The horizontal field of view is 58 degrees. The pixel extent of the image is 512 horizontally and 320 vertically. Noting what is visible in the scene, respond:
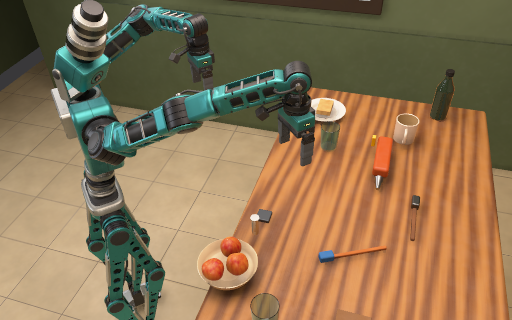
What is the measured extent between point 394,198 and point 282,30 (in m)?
1.581

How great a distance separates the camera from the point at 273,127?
333.7cm

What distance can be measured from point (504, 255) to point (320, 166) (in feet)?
4.624

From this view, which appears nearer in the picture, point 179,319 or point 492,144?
point 179,319

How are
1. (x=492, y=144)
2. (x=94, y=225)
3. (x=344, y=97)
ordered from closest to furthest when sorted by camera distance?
(x=94, y=225) < (x=344, y=97) < (x=492, y=144)

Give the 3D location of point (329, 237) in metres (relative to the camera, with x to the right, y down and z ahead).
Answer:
(0.236, 0.249, 1.471)

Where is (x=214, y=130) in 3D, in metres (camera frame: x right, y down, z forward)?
(-0.307, -0.218, 3.390)

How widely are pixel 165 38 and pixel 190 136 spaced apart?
2.318ft

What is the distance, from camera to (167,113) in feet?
3.598

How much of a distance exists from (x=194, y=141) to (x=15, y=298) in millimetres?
1495

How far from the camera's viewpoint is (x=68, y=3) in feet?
10.451

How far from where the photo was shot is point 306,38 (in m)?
2.816

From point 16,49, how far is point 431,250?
4146 millimetres

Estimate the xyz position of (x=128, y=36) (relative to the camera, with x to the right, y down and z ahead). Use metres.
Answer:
(-0.437, -0.423, 1.569)

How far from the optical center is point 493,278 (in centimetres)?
134.0

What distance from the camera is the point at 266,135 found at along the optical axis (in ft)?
10.917

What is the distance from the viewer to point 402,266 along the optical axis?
54.32 inches

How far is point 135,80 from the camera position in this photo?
11.315ft

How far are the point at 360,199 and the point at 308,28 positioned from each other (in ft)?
4.925

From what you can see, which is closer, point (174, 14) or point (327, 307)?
point (327, 307)

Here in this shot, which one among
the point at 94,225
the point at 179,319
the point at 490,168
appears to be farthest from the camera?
the point at 179,319

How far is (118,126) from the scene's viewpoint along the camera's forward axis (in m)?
1.207

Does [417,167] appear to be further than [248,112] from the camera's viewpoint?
No
